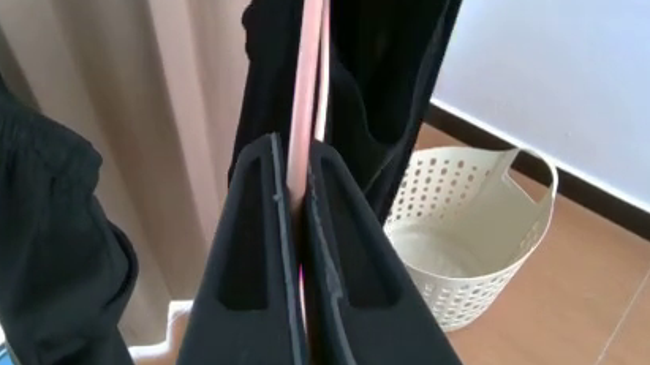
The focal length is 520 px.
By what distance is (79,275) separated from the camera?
36.3 centimetres

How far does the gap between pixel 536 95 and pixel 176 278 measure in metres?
1.071

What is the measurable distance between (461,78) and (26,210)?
1455 millimetres

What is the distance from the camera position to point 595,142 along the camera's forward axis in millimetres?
1434

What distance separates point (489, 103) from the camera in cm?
158.4

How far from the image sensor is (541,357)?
128.3cm

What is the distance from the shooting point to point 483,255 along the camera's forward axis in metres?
1.364

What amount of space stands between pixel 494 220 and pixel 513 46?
1.552ft

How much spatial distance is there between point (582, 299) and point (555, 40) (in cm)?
65.2

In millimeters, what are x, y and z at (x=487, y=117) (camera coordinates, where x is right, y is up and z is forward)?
(479, 198, 1613)

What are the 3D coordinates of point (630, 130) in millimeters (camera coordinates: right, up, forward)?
(737, 129, 1360)

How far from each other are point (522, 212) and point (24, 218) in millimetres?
1144

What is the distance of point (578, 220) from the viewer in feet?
5.062

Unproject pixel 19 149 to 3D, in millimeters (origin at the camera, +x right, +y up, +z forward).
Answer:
(-203, 22, 316)

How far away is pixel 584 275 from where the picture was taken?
4.689 feet

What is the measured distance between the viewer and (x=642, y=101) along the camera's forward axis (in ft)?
4.274

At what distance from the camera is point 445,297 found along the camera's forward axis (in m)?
1.131

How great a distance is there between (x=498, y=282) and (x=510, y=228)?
211 mm
